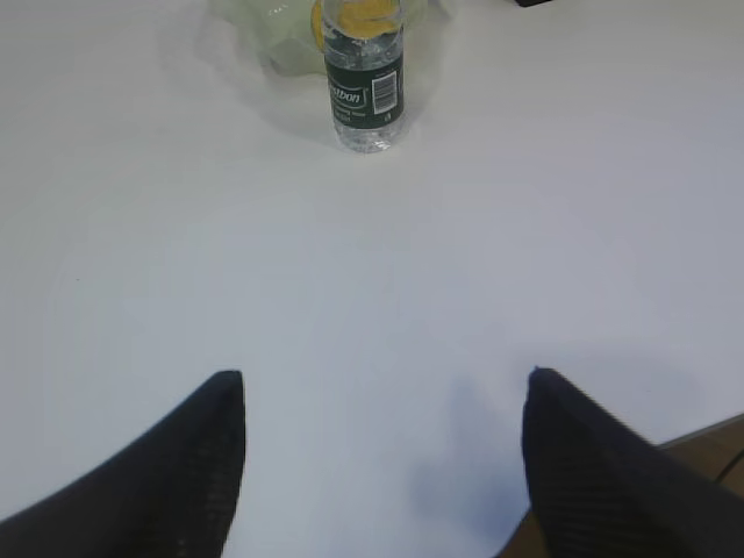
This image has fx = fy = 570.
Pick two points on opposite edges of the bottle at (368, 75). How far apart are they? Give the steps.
Physical size ≈ 5.5 cm
Opposite edges: (328, 76), (401, 75)
Size in pixels = √((401 - 328)² + (76 - 75)²) = 73 px
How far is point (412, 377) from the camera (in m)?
0.354
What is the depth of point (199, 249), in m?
0.427
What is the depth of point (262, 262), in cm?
41.6
